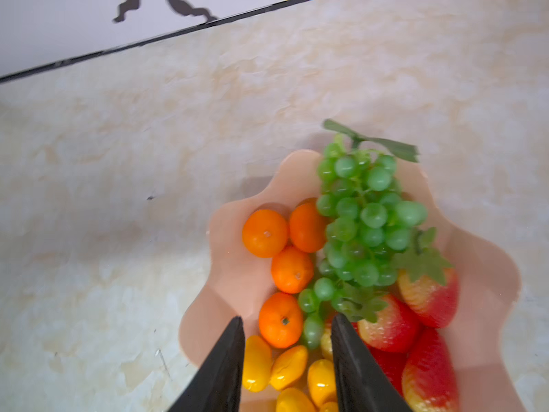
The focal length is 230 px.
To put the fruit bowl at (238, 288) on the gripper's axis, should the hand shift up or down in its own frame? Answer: Down
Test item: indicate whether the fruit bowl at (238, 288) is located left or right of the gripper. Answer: Left
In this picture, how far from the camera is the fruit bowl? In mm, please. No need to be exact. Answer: 230 millimetres
